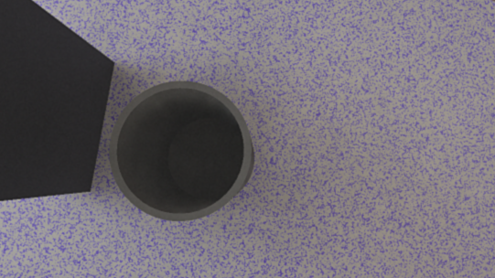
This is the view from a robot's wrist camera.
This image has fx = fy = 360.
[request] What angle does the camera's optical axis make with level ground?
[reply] Around 84°.
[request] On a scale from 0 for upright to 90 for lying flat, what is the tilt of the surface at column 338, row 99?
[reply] Around 90°.
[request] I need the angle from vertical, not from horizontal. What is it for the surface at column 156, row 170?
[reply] Around 0°.
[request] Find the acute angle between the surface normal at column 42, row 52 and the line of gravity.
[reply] Around 90°.
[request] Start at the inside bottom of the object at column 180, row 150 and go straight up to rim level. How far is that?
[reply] Around 9.1 centimetres.
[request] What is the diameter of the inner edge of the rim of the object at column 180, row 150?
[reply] Around 5.9 centimetres.
